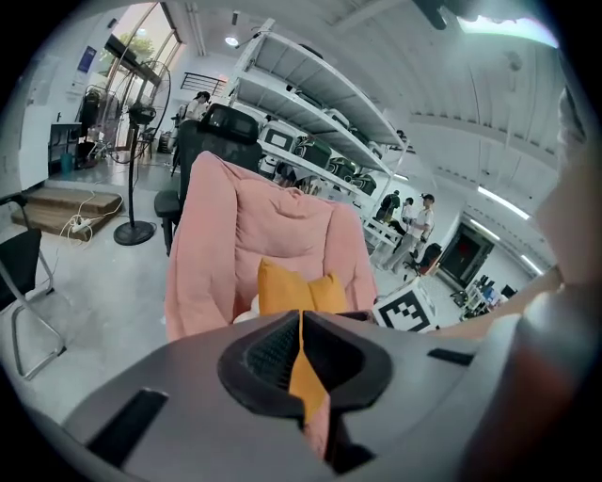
The distance between the camera and the point at (357, 185) comes out to 165 cm.
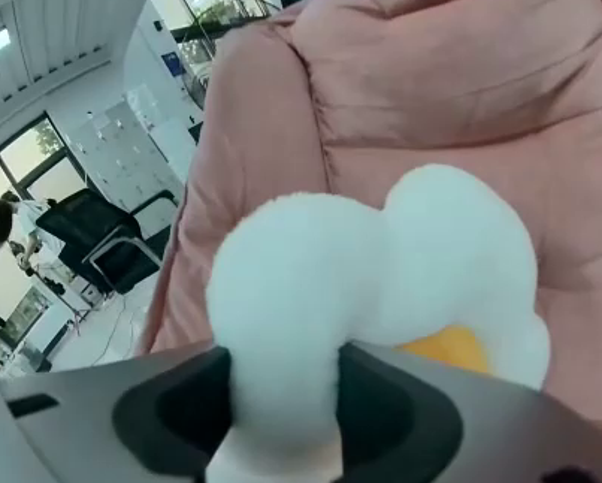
The distance between the camera and the point at (177, 160) comes out to 291 cm.
